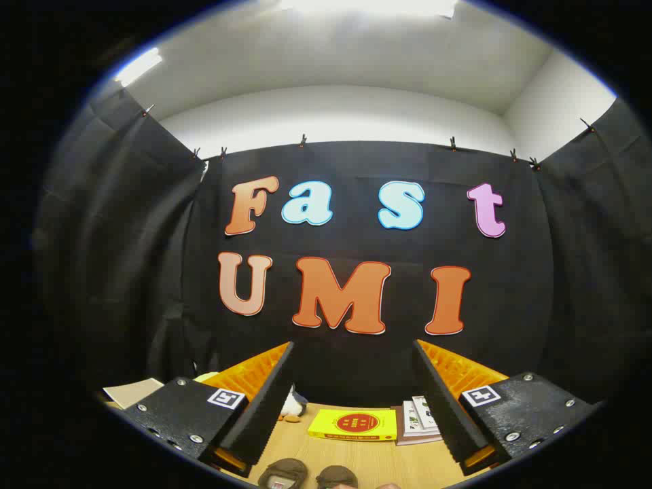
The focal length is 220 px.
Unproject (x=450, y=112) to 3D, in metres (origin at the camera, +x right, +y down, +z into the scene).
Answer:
(1.144, -1.513, 1.548)

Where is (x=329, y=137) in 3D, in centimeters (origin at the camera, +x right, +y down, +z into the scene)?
(-0.1, -94.2, 153.3)

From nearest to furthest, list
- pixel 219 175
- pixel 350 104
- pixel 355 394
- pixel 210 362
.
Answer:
pixel 355 394 → pixel 210 362 → pixel 219 175 → pixel 350 104

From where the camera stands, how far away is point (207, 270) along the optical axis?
113.2cm

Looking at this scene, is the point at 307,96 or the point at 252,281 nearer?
the point at 252,281

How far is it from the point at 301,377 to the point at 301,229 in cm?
78.5

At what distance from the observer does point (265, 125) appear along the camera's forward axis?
1.632 metres

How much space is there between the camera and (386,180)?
1003 millimetres

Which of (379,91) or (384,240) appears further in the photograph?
(379,91)

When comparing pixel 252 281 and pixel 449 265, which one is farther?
pixel 252 281

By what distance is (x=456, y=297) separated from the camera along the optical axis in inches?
30.12

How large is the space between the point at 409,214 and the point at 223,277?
0.983m

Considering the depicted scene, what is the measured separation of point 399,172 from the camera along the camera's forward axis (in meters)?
1.003

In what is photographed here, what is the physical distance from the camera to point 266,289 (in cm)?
99.1

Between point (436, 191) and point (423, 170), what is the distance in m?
0.157

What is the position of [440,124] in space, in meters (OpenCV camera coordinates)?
(0.951, -1.232, 1.496)

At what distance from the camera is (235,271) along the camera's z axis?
106.7cm

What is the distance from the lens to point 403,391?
697mm

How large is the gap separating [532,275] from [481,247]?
324 millimetres

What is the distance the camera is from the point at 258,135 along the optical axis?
63.20 inches

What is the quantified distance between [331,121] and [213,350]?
2022mm

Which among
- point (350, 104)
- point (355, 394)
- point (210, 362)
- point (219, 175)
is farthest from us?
point (350, 104)

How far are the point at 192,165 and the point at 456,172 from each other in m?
1.610
